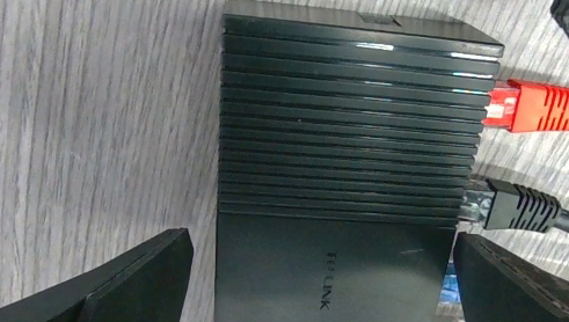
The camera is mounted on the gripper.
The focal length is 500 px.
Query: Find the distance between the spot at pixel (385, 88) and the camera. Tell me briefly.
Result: The spot at pixel (385, 88) has a depth from the camera of 0.117 metres.
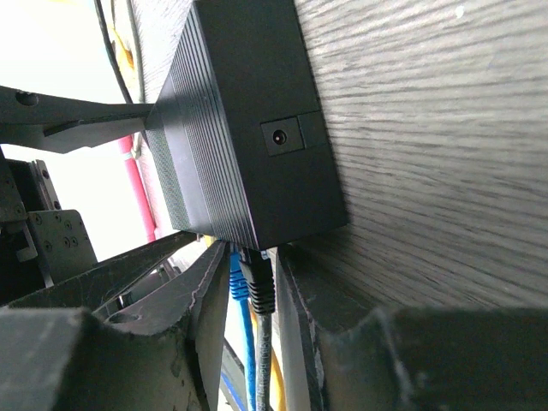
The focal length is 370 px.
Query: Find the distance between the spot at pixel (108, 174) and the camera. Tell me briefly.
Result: The spot at pixel (108, 174) has a depth from the camera of 0.723 metres.
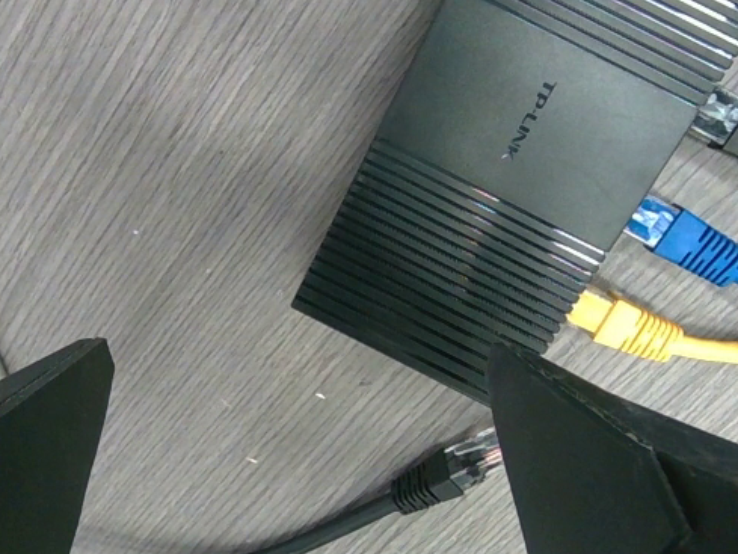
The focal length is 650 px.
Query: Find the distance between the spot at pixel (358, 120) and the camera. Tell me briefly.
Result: The spot at pixel (358, 120) has a depth from the camera of 0.186 metres.
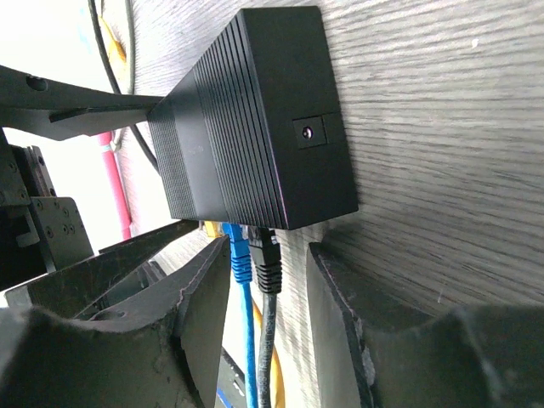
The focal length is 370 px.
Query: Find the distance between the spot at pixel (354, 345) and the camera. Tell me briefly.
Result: The spot at pixel (354, 345) has a depth from the camera of 0.062 metres.
